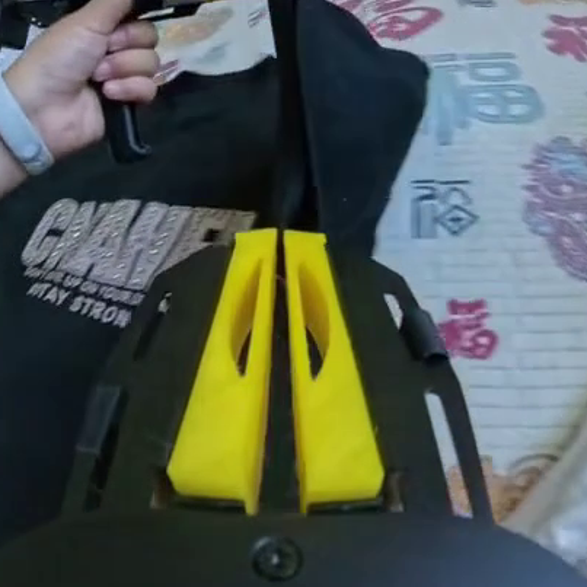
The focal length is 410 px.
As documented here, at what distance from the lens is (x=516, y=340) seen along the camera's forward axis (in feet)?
0.91

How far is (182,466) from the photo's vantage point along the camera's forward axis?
64 millimetres

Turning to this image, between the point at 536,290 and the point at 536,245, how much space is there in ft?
0.14

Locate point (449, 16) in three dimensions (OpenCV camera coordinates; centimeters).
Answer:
(23.1, -39.2, 48.1)

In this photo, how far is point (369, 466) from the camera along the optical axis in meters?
0.07

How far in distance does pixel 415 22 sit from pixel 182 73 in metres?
0.36

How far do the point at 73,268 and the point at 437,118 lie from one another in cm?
44.5

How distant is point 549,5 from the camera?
0.45m

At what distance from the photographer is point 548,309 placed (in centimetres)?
27.7

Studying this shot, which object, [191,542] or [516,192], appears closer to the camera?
[191,542]

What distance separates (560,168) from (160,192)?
430mm

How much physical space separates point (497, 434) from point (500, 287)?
11.1 centimetres

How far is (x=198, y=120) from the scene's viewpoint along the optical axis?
49.7 cm

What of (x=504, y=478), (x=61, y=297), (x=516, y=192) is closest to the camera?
(x=504, y=478)

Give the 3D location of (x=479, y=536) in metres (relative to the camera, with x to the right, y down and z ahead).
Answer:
(0.027, 0.036, 0.051)

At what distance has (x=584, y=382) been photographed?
9.70 inches

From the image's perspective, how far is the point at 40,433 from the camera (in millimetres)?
347

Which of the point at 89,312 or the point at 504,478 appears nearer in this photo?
the point at 504,478

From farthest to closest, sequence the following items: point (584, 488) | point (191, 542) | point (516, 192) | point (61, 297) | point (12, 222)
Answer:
point (12, 222) > point (61, 297) > point (516, 192) > point (584, 488) > point (191, 542)

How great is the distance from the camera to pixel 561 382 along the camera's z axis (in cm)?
25.2

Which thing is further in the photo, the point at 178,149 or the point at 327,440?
the point at 178,149

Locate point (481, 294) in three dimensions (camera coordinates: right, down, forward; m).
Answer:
(0.145, 0.003, 0.299)

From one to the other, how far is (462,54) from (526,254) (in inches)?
11.77
